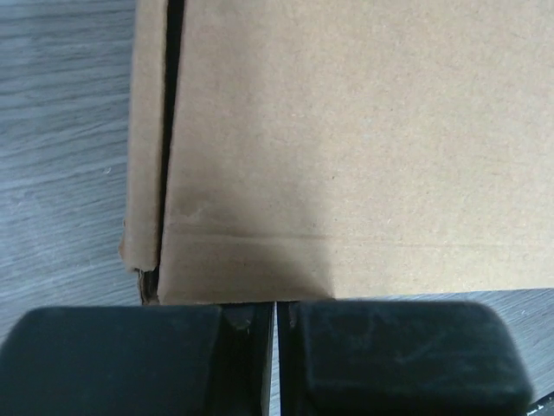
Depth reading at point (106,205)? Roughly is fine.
122 mm

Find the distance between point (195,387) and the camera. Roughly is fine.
36 mm

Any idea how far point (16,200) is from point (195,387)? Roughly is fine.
110 mm

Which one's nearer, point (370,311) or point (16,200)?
point (370,311)

